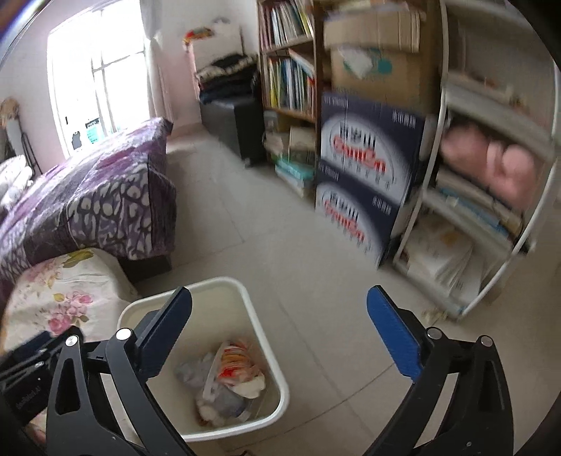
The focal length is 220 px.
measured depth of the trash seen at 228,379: 30.3 cm
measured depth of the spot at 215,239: 77.3 cm
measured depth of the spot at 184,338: 33.7 cm
